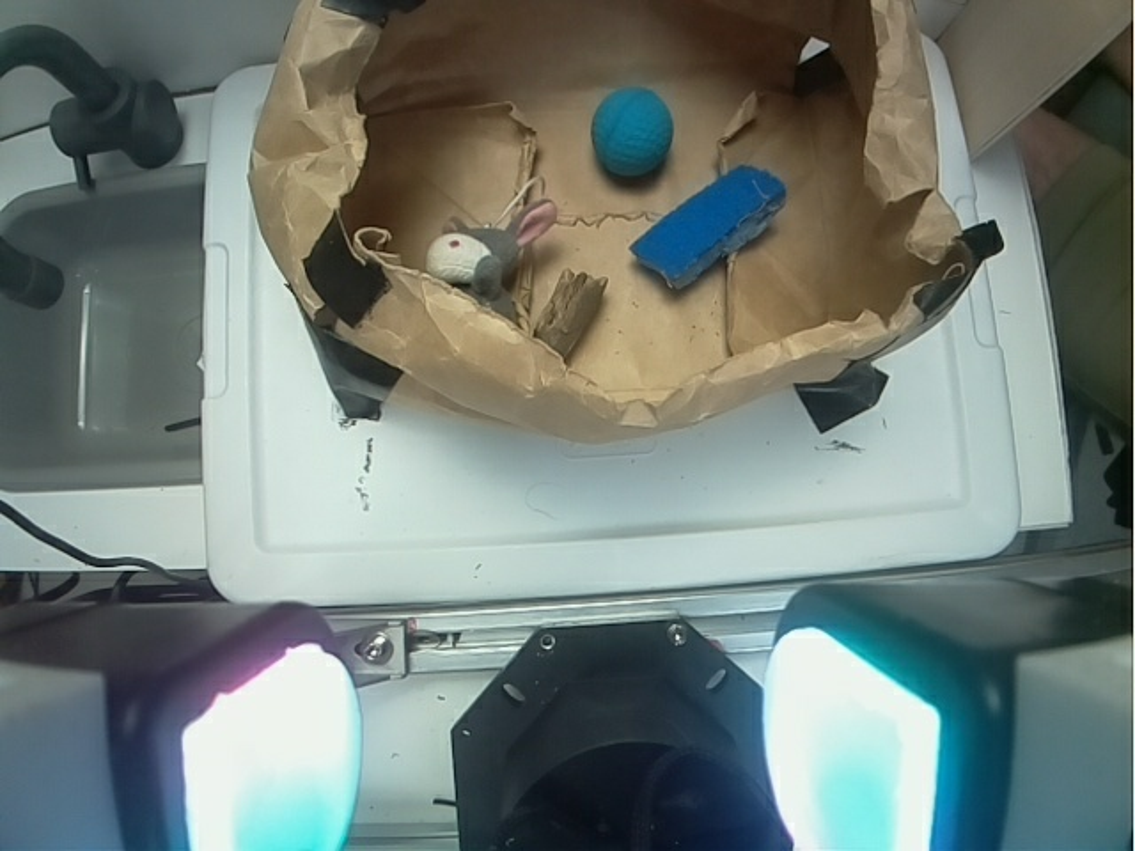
More than 2 cm wide: is that true of the blue sponge at (712, 222)? Write 1 for yes and 0 for no. -> 1
Of the two, the sink at (89, 335) and the blue sponge at (712, 222), which is closest to the camera? -> It looks like the blue sponge is nearer.
What's your best estimate of how long the blue sponge at (712, 222) is? (Unit: cm) -> 7.2 cm end to end.
